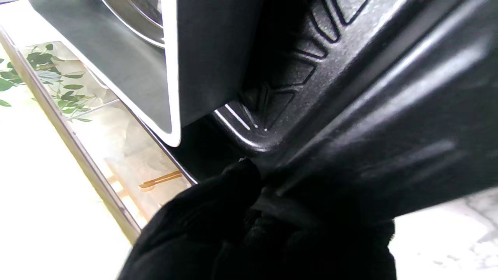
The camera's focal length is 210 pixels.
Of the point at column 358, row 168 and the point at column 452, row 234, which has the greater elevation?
the point at column 358, row 168
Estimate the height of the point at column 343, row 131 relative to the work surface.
approx. 76 mm
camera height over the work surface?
approx. 165 mm
